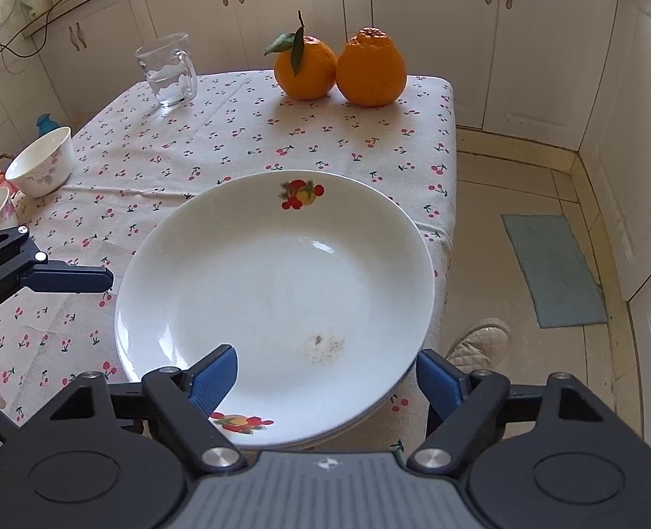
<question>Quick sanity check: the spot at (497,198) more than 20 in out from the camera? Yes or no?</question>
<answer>Yes.</answer>
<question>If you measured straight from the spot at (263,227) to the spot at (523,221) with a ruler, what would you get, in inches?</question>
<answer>Around 38.4 in.</answer>
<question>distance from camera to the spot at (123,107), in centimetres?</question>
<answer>Around 49.0 cm.</answer>
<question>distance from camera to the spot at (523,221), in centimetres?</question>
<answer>Around 95.9 cm.</answer>
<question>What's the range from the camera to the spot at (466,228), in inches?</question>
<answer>Around 38.2 in.</answer>
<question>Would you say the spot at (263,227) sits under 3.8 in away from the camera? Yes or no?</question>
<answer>No.</answer>
